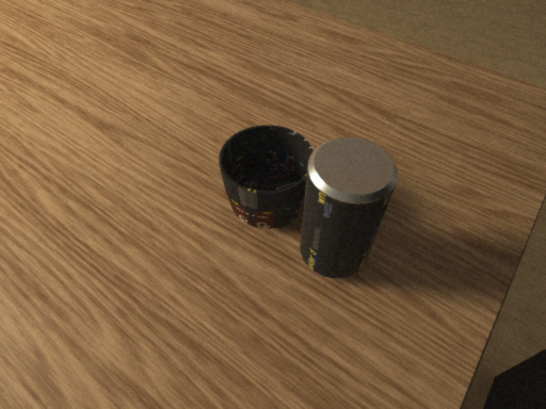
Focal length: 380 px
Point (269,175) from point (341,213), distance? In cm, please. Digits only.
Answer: 17
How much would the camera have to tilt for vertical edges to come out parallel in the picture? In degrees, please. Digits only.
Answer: 52
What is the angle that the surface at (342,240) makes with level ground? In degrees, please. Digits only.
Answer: 90
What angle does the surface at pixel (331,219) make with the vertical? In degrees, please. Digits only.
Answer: 0
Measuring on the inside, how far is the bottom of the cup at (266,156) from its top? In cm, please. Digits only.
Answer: 6
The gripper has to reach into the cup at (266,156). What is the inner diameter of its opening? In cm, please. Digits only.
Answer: 9
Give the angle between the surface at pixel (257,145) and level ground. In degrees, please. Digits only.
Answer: 86
